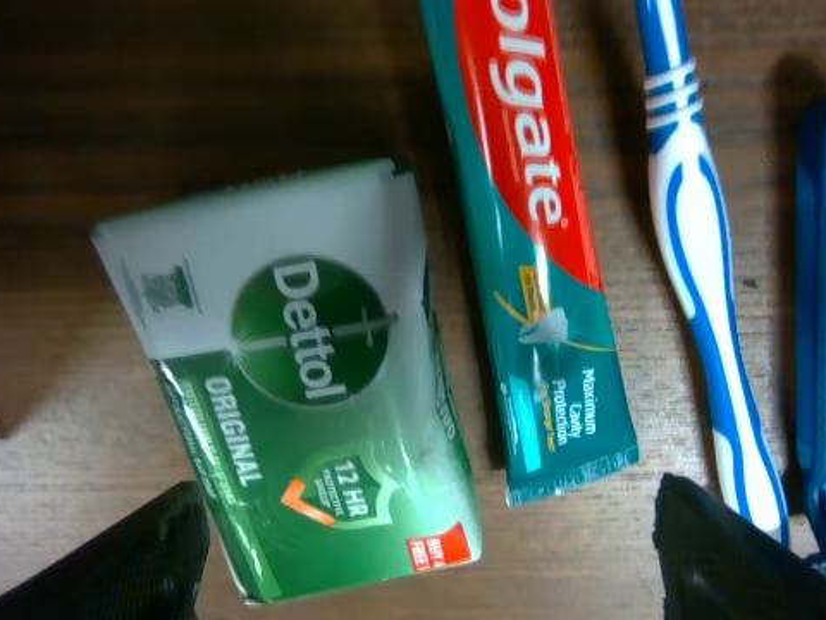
Are the gripper fingertips closer than 9 cm to the green soap packet at <269, 272>? Reply YES or NO. YES
Are the gripper fingertips closer than 3 cm to the blue toothbrush at <685, 192>? Reply YES or NO. NO
